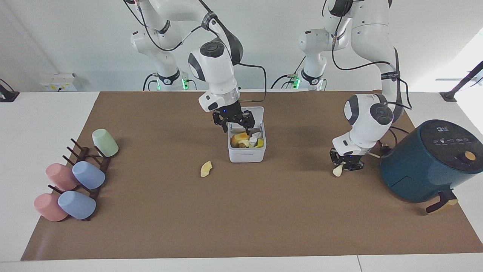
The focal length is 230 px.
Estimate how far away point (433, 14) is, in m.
1.598
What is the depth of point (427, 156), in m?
0.745
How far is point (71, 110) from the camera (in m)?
1.140
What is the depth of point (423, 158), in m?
0.756
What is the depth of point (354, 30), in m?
0.761
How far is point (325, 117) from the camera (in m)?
1.140
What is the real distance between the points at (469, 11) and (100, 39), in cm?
257.1
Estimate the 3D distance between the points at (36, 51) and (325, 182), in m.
2.113
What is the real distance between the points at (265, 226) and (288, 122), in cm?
50.2
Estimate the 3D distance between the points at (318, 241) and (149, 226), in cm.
60.3
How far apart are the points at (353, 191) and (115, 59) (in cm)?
184.0
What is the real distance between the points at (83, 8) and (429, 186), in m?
2.034
